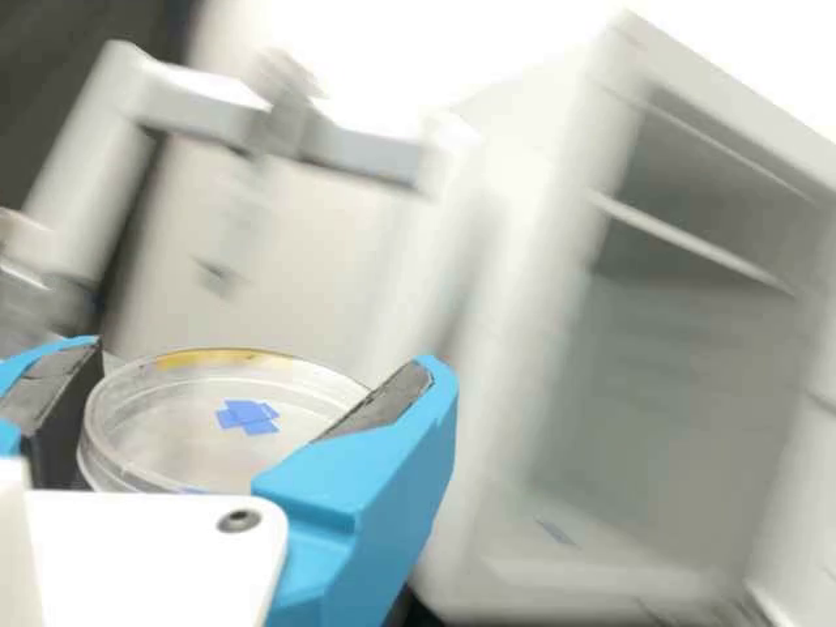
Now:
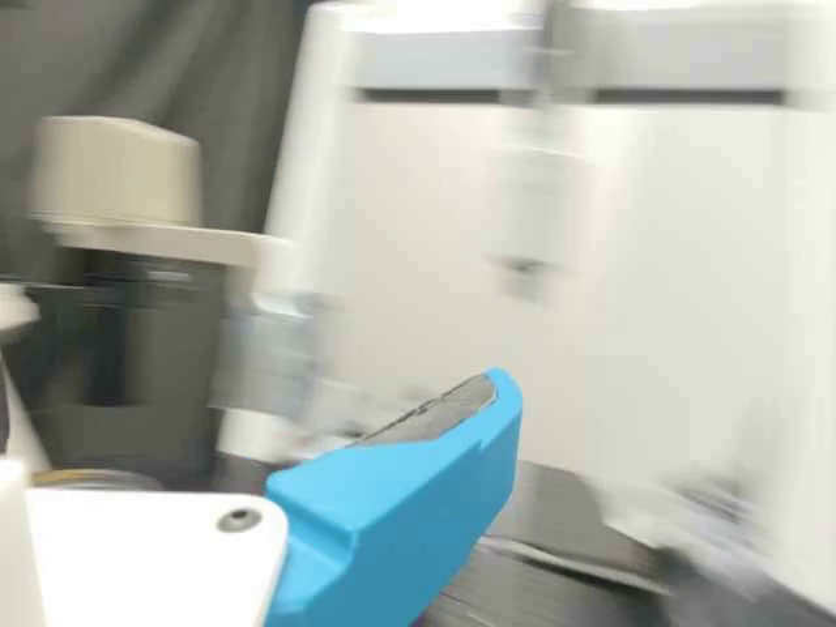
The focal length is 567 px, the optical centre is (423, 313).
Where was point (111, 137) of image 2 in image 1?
out of view
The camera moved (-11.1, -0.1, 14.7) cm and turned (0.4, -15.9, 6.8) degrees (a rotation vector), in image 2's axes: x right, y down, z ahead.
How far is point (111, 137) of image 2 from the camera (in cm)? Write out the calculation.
In image 1: out of view, so can't triangulate
Depth by eye ~ 36.6 cm
